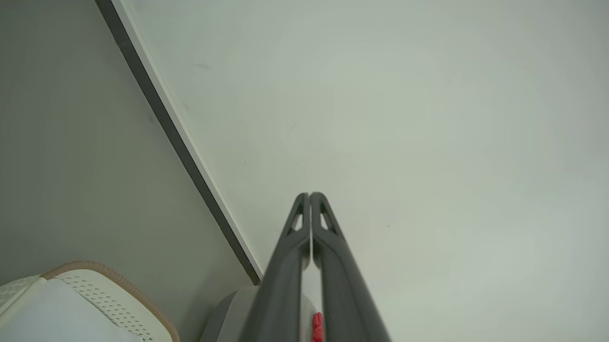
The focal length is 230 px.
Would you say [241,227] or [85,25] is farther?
[241,227]

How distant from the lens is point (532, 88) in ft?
1.75

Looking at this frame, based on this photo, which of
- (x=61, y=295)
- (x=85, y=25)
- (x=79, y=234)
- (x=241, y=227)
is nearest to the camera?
(x=61, y=295)

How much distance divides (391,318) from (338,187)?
747 millimetres

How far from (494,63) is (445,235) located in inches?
20.94

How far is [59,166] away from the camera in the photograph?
0.41 m

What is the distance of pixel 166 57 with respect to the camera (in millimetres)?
572

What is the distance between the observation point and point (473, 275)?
0.87 m

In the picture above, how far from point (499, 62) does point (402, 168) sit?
33.2cm

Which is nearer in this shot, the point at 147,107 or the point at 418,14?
the point at 418,14

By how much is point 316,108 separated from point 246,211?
425mm

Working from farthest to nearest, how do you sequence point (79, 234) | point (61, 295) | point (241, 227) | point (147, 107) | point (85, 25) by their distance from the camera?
point (241, 227)
point (147, 107)
point (85, 25)
point (79, 234)
point (61, 295)

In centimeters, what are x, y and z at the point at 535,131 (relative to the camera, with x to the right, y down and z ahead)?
(59.8, -13.1, 58.2)

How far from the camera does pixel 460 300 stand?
94.8 centimetres

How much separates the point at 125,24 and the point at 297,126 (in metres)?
0.48

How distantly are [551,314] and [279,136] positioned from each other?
137.7 centimetres

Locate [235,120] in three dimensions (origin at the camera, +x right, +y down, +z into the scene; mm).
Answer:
(-196, -169, 641)

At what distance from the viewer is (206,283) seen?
736 millimetres

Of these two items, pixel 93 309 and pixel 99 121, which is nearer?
pixel 93 309

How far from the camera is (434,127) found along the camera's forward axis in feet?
1.99

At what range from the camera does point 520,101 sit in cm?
55.2

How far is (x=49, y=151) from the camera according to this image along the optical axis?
0.40m

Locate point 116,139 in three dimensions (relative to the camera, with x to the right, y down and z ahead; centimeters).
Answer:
(-44.6, -9.8, 53.0)
